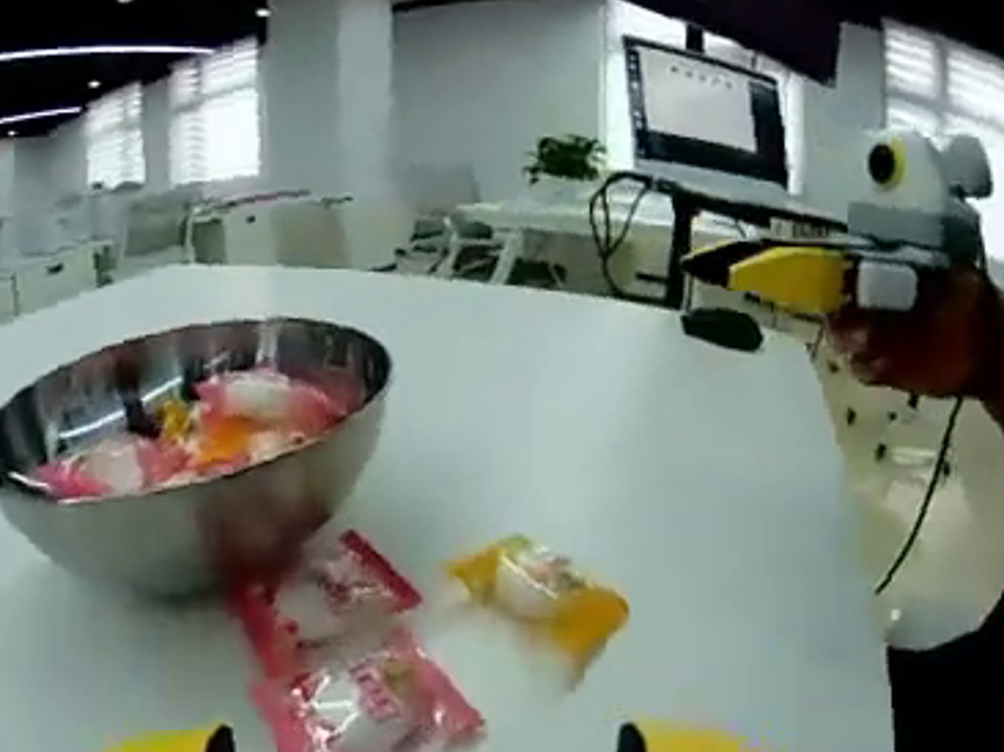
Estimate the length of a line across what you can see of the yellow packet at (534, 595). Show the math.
Physical size ≈ 3.2 cm
Edge pixels: (516, 618), (565, 558)
Apparent size = √((565 - 516)² + (618 - 558)²) = 77 px
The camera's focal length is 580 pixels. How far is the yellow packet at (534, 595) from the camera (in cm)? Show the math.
Depth = focal length · physical size / apparent size = 580 · 3.2 / 77 = 24.1 cm
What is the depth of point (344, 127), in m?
3.665
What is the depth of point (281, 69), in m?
3.626
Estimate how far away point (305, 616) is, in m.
0.218
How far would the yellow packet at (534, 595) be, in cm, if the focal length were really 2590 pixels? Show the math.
Depth = focal length · physical size / apparent size = 2590 · 3.2 / 77 = 107.6 cm
